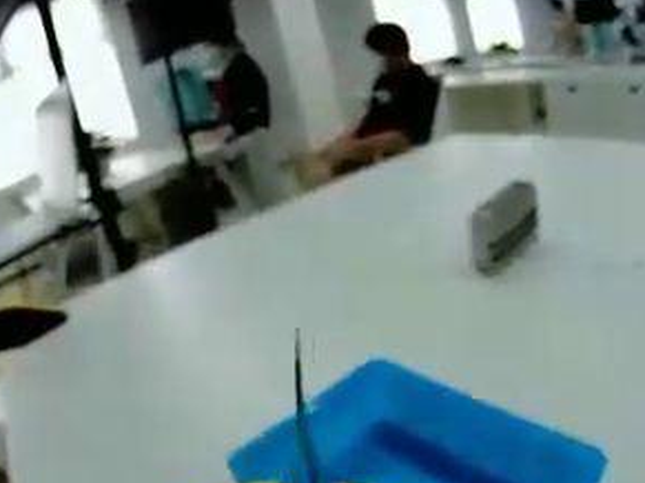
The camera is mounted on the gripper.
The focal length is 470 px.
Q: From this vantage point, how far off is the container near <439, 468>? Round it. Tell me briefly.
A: The z-distance from the camera to the container near <439, 468> is 26cm.
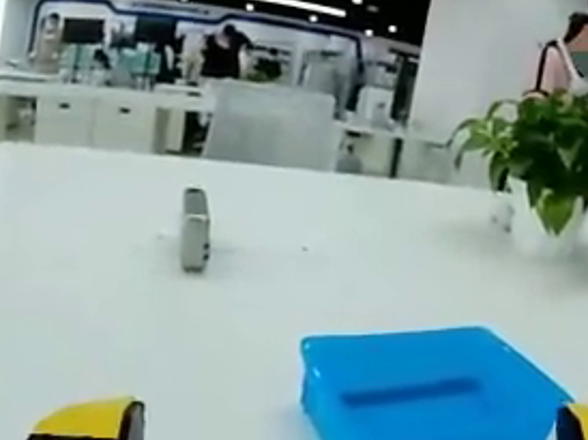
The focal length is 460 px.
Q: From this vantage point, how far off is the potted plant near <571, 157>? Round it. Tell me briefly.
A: The z-distance from the camera to the potted plant near <571, 157> is 59cm.
